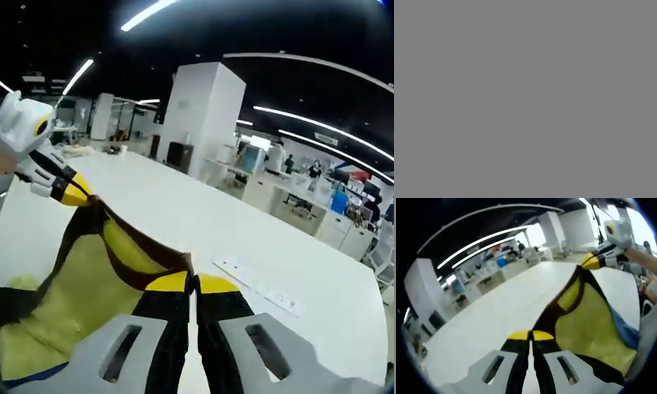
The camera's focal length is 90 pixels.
**Measure how far the spot at x=522, y=286 and the desk at pixel x=498, y=320 are from each other.**
37.1 cm.

**Measure the spot at x=466, y=320 to the spot at x=499, y=311, straight line.**
35.6 cm.

**How far does the camera sit from the desk at pixel x=498, y=320?**
45.3 cm.

**What is the Euclidean distance between the spot at x=490, y=350 and the spot at x=521, y=267?**
235.4 cm.

**Is the spot at x=466, y=320 more distant from the camera than 20 cm? (yes/no)**
Yes.

**In this picture, how far from the camera is the spot at x=562, y=248?**
325.7 cm.

**Tell me how far into the scene the spot at x=499, y=311 sits, measured from the camera.**
52.5 cm.

